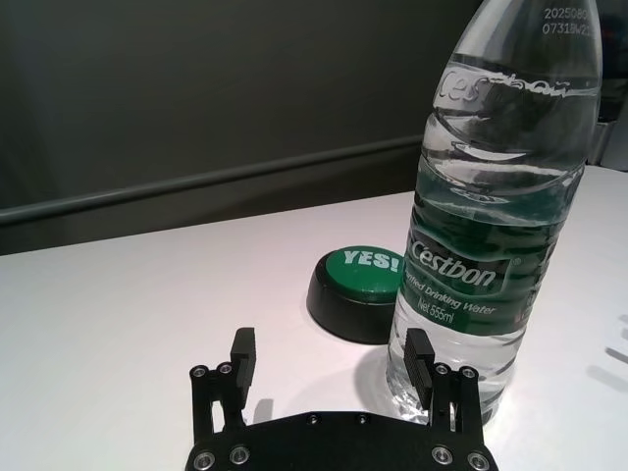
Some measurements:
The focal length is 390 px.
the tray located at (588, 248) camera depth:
not in frame
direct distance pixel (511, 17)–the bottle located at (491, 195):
5.8 cm
